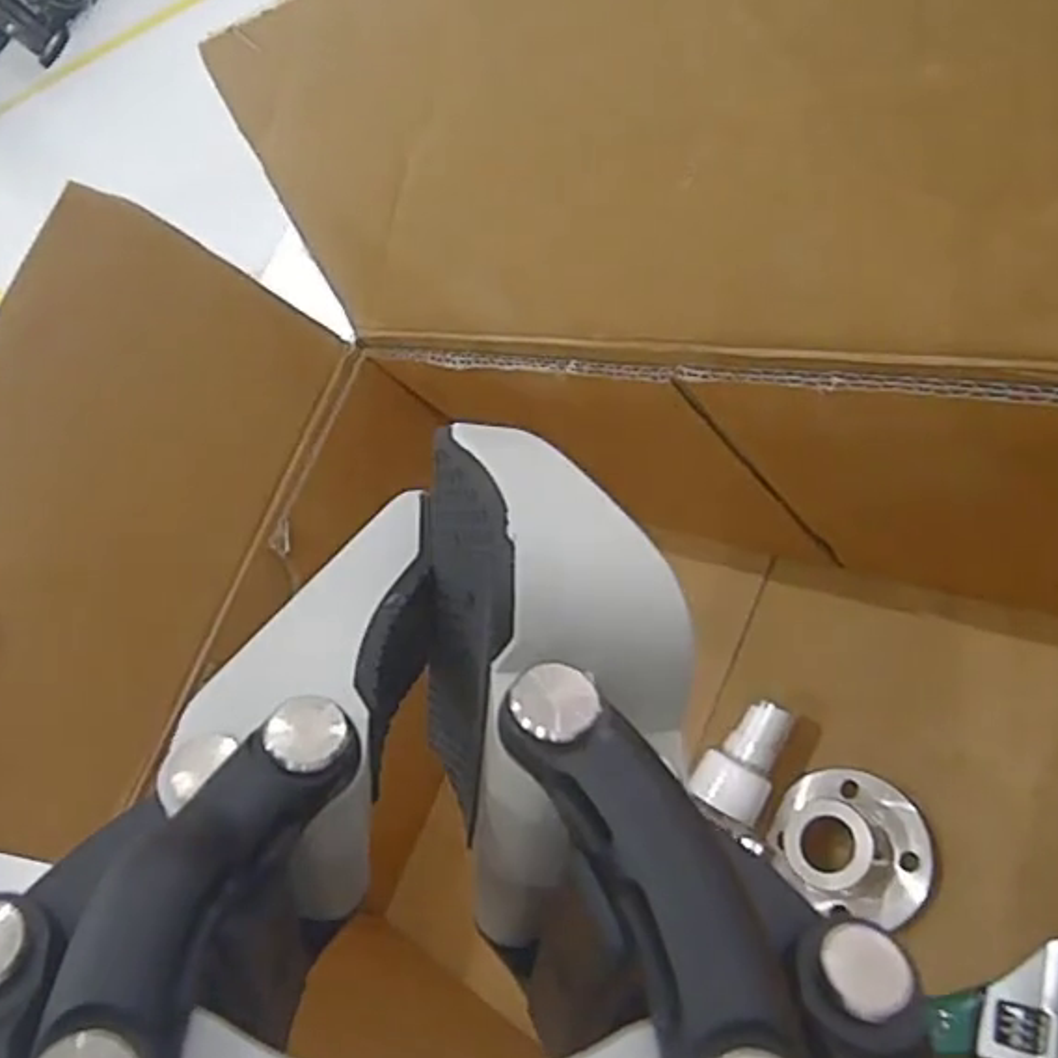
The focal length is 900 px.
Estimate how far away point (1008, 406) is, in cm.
19.4
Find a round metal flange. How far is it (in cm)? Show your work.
Location: (852, 842)
Endpoints: (774, 817), (935, 871)
Size in pixels = √((935 − 774)² + (871 − 817)²) = 170 px
Physical size ≈ 5.5 cm
Depth = focal length × physical size ÷ size in pixels = 900 × 5.5 ÷ 170 = 29.1 cm
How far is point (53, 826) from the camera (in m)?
0.32
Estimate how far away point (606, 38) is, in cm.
19.5
